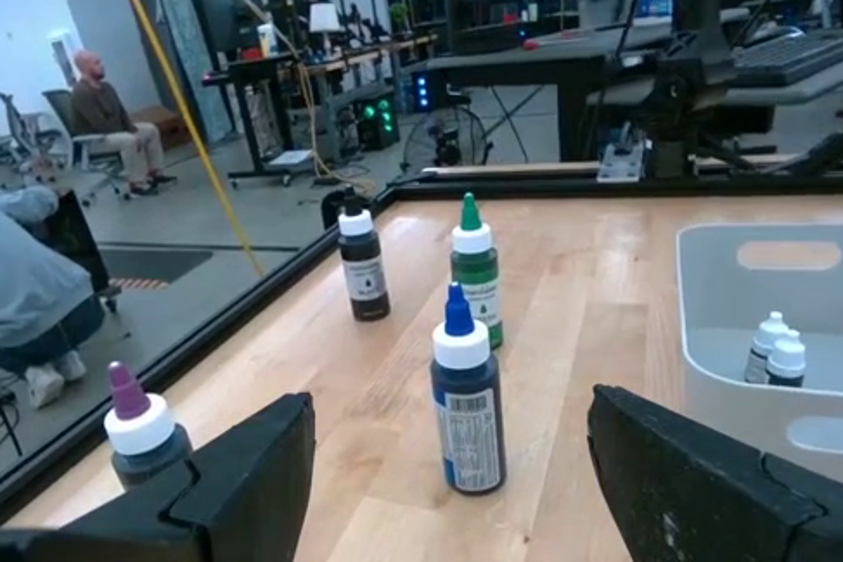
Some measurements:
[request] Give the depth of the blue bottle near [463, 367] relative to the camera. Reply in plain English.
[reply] It's 272 millimetres away.
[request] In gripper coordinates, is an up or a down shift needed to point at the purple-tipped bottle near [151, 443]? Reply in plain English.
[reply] Go down.
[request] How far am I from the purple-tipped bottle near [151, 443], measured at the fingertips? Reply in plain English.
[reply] 191 millimetres, roughly.
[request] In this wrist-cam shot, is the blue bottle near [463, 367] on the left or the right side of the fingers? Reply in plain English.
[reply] Looks like right.
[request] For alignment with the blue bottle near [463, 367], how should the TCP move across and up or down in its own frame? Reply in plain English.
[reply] You'd move 22 millimetres right and 66 millimetres down.
